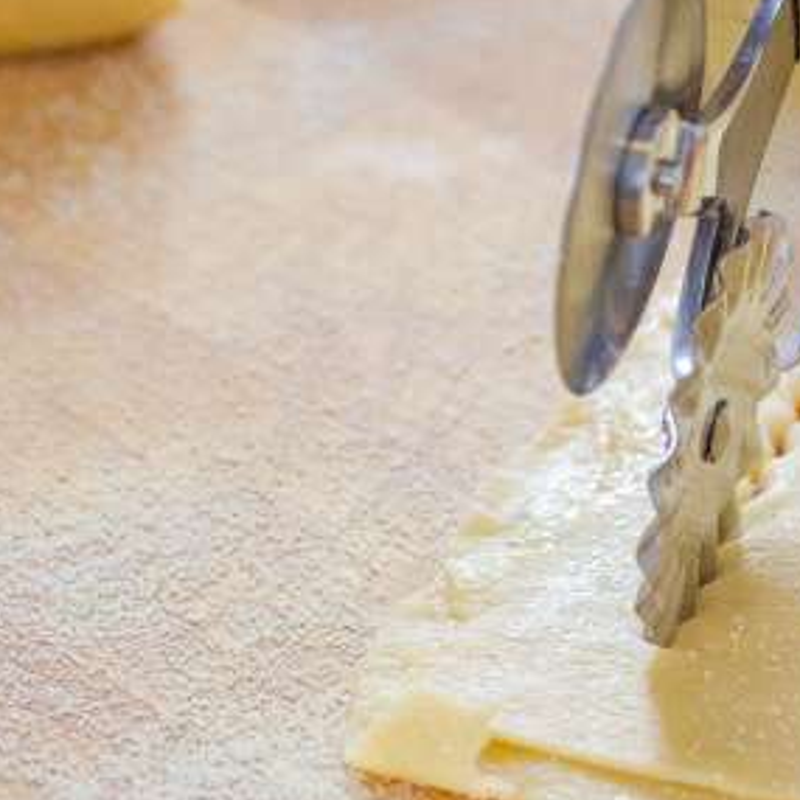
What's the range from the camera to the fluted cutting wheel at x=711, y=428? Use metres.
0.346 m.
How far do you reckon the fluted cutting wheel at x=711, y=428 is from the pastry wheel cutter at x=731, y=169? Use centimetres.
2.1 cm.
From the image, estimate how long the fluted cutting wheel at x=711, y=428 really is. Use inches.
1.4 in.
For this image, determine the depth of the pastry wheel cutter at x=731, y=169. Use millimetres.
344 mm.
